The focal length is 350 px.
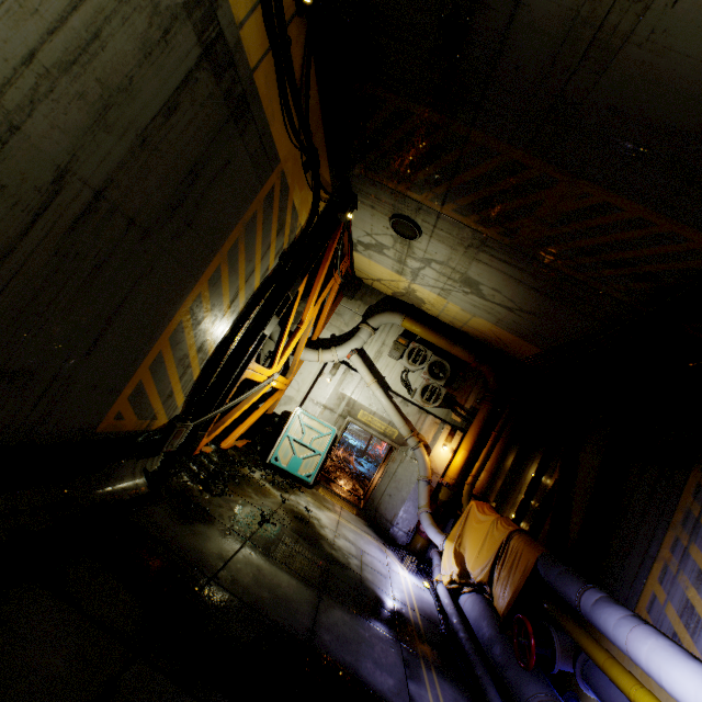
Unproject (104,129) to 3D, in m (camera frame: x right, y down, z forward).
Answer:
(-1.93, -1.73, 2.75)

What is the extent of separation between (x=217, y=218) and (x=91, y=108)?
190 cm

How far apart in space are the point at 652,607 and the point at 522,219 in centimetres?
652

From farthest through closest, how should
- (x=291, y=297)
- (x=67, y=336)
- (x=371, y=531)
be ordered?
1. (x=371, y=531)
2. (x=291, y=297)
3. (x=67, y=336)

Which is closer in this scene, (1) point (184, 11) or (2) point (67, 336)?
(1) point (184, 11)

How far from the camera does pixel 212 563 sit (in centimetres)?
495

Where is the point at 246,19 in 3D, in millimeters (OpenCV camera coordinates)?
(-1008, -3192, 3377)

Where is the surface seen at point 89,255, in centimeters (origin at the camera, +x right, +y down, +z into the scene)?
(-236, -87, 316)

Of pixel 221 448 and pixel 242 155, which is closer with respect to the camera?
pixel 242 155

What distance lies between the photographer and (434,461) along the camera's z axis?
37.8ft

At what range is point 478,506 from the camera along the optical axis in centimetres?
983

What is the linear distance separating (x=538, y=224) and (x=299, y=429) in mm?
8658

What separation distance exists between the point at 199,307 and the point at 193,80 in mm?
2753

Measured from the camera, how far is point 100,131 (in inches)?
107

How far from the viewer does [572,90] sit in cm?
397

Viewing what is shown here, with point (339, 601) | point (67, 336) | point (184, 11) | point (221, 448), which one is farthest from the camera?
point (221, 448)

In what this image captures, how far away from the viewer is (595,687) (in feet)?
15.9

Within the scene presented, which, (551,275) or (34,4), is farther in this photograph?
(551,275)

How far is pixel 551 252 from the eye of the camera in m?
6.48

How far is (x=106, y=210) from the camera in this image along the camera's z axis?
10.2 ft

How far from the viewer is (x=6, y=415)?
3.23m

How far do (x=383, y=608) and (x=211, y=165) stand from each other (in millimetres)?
7623

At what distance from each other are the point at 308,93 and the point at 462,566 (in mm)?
10154
